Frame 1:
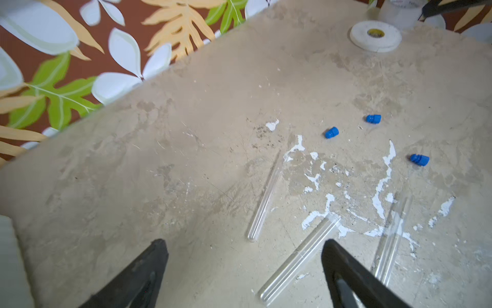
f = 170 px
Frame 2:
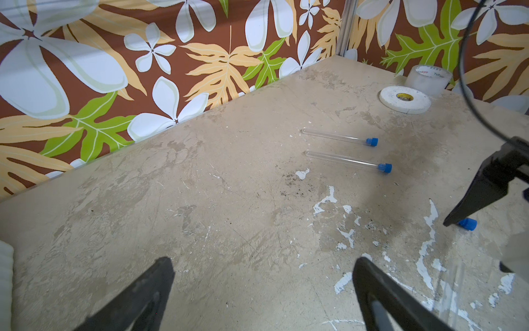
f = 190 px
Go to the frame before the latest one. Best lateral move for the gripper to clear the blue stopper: left.
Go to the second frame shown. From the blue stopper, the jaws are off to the left as seen in the photo.
